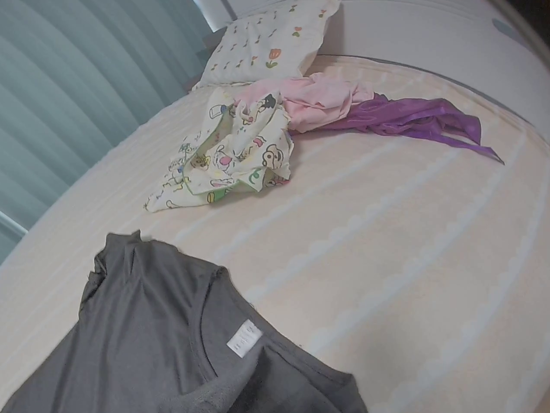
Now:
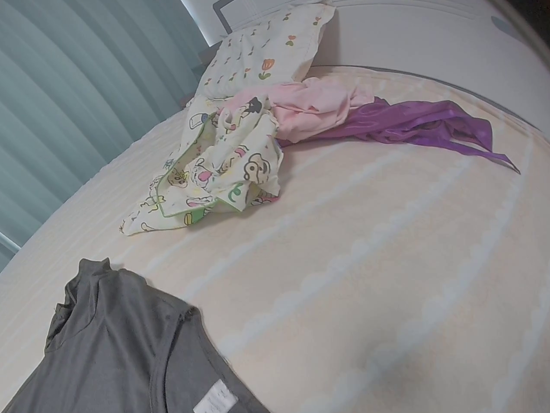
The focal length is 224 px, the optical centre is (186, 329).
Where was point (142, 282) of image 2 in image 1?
[174, 249]
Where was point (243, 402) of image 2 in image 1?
[267, 335]
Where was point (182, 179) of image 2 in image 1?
[203, 163]
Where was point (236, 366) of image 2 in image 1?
[260, 309]
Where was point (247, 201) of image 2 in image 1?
[263, 183]
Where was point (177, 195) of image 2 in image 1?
[200, 177]
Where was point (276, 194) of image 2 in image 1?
[287, 177]
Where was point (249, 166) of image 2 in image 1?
[267, 155]
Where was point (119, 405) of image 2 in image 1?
[160, 348]
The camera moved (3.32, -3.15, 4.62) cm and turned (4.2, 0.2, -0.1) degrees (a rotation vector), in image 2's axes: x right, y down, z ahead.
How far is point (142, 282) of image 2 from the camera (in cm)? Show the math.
Same point in image 1: (174, 249)
Lens distortion: small
With the camera's turn undone = (174, 249) rotated by (-4.2, -0.2, 0.1) degrees = (174, 267)
Parallax in x = 174 - 142 = 32 px
Pixels from centre = 174 - 186 = -12 px
Depth = (focal length × move right - pixels from centre × move ahead) / parallax = (224 × 3.32 - (-12) × 4.62) / 32 = (743.68 - (-55.44)) / 32 = 799.12 / 32 = 25.0 cm
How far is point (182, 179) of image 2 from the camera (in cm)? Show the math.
Same point in image 1: (203, 163)
Lens distortion: too large to triangulate
Estimated depth ≈ 28.4 cm
